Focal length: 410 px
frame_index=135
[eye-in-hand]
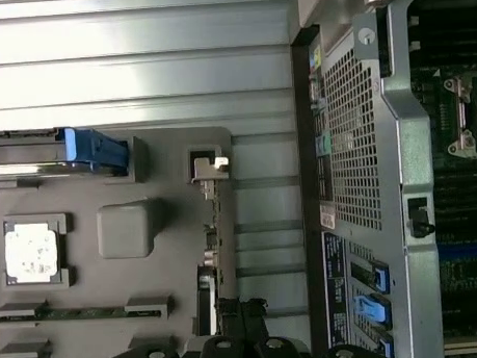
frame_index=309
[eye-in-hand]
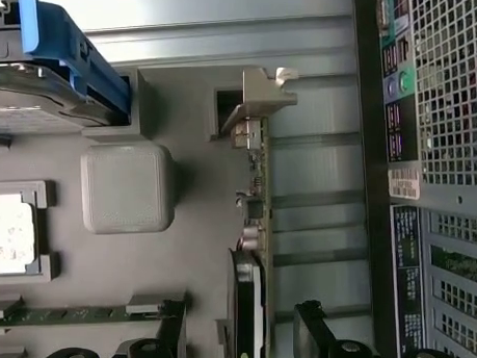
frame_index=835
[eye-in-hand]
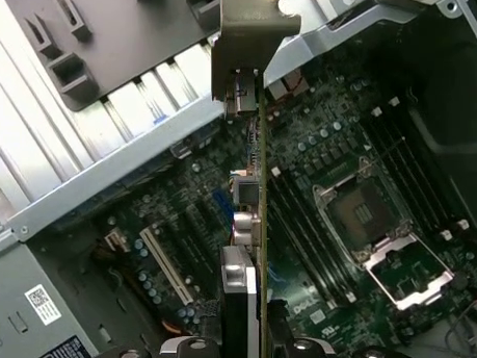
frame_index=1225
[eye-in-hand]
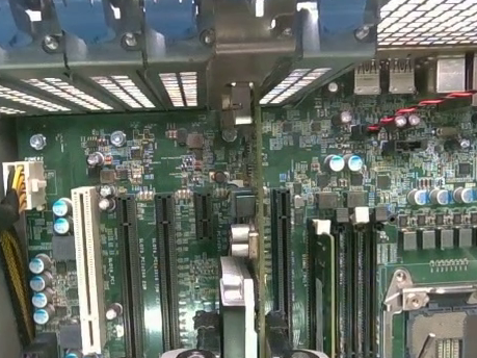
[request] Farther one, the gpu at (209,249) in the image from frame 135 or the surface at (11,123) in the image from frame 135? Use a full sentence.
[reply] Ranking the gpu at (209,249) in the image from frame 135 and the surface at (11,123) in the image from frame 135 by depth, the farther comes out as the surface at (11,123) in the image from frame 135.
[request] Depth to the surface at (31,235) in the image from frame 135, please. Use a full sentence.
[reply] The photo places the surface at (31,235) in the image from frame 135 at a depth of 338 millimeters.
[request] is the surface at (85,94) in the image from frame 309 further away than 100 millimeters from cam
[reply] yep
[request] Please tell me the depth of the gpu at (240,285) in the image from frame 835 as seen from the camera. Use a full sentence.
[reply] The gpu at (240,285) in the image from frame 835 has a depth from the camera of 133 millimeters.
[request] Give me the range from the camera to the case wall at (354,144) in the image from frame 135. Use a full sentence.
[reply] The case wall at (354,144) in the image from frame 135 appears at a camera distance of 269 millimeters.
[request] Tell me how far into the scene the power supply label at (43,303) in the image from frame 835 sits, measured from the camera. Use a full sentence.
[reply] Along the camera's viewing axis, the power supply label at (43,303) in the image from frame 835 is 261 millimeters out.
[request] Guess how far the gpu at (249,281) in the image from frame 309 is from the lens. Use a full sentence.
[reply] The gpu at (249,281) in the image from frame 309 sits 187 millimeters from the camera.
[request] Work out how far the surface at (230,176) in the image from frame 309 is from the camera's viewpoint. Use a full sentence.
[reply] The surface at (230,176) in the image from frame 309 is at a depth of 275 millimeters.
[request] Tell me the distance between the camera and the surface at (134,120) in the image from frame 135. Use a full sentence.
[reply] Seen from the camera, the surface at (134,120) in the image from frame 135 lies at a depth of 367 millimeters.
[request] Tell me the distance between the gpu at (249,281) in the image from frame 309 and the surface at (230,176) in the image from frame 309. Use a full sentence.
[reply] The surface at (230,176) in the image from frame 309 lies at a distance from the gpu at (249,281) in the image from frame 309 of about 101 millimeters.
